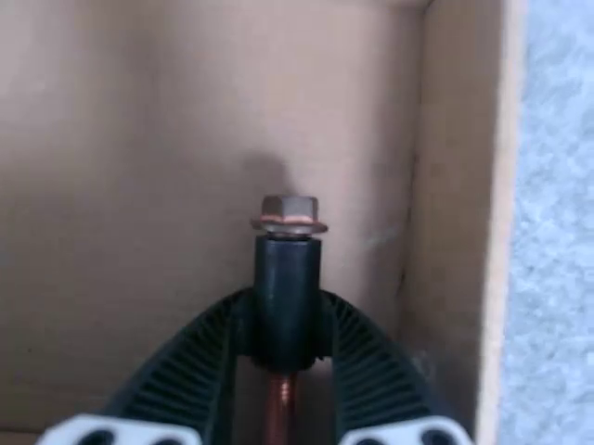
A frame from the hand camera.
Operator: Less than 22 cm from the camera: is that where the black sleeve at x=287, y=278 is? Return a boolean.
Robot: true
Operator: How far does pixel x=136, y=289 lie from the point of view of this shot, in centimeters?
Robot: 13.2 cm
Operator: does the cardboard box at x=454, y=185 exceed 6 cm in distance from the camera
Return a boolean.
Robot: true
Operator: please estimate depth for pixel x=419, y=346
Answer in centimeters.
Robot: 12.5 cm
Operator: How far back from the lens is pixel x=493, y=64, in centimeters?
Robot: 10.2 cm
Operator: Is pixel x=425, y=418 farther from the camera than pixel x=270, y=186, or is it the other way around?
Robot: pixel x=270, y=186
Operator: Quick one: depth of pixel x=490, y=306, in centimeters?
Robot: 9.4 cm
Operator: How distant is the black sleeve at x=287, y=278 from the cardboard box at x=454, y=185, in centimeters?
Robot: 5.2 cm
